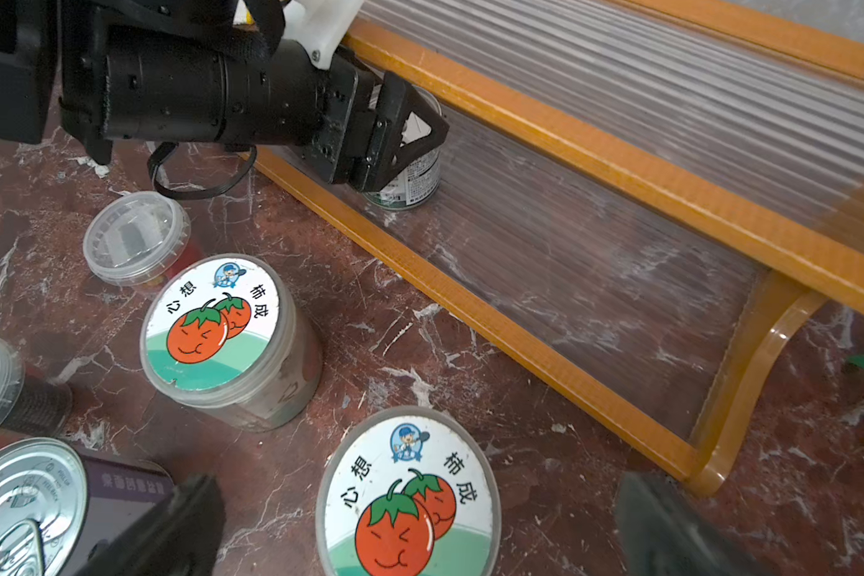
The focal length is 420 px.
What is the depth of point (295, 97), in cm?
23.3
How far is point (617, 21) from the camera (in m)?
0.242
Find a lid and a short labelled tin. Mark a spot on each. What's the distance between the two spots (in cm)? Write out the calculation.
Lid: at (408, 511), depth ≈ 18.8 cm
Short labelled tin: at (43, 503), depth ≈ 20.2 cm
Offset across the image ≈ 17.7 cm
Depth offset = 20.2 − 18.8 = 1.4 cm
Straight-line distance = √(offset across the image² + depth offset²) = √(17.7² + 1.4²) = 17.8 cm
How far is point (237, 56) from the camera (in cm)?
20.7
